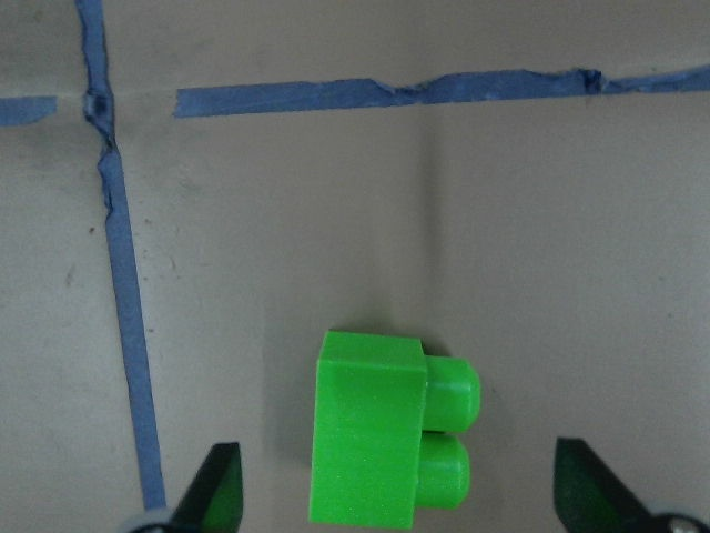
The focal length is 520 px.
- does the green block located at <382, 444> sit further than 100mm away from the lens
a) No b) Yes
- b
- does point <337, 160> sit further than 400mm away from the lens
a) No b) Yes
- a
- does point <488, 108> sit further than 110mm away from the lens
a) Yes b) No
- a
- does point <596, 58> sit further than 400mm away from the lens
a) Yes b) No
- b
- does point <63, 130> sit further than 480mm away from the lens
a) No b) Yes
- a
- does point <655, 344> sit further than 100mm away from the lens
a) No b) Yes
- b
